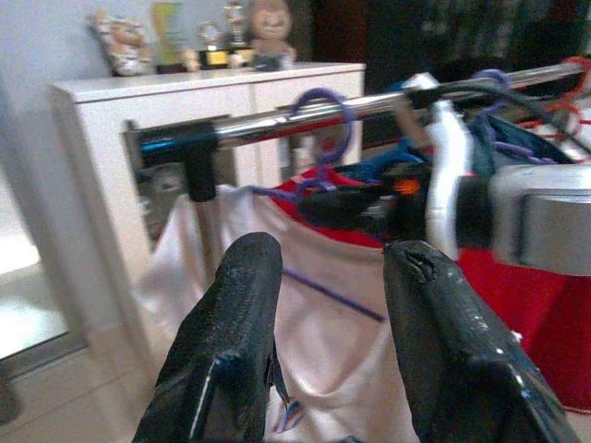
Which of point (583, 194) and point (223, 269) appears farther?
point (583, 194)

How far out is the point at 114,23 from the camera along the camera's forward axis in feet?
3.033

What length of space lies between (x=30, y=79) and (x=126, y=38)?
24.4 cm

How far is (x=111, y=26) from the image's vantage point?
92.1cm

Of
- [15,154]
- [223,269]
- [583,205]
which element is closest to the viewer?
[223,269]

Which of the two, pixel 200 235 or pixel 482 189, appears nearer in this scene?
pixel 482 189

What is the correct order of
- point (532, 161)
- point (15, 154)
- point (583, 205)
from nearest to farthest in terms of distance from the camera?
point (583, 205), point (532, 161), point (15, 154)

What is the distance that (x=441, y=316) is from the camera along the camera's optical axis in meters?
0.065

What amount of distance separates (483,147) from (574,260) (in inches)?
10.63

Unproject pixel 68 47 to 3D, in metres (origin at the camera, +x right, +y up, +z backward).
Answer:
(-0.550, 0.431, -0.901)

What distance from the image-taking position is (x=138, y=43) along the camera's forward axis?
96.1 cm

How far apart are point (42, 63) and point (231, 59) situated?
1.509 ft

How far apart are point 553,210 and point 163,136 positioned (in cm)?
25.1

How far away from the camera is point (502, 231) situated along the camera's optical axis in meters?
0.225

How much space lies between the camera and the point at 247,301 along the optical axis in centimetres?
6.9

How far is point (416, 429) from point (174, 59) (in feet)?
3.790

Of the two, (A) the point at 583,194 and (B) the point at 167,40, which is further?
(B) the point at 167,40

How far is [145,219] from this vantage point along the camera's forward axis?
2.889ft

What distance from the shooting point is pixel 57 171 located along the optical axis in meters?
0.968

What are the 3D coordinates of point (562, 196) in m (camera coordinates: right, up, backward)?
(0.149, 0.015, -0.202)

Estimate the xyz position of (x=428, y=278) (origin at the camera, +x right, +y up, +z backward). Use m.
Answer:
(0.027, -0.011, -0.074)

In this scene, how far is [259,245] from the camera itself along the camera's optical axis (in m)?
0.090
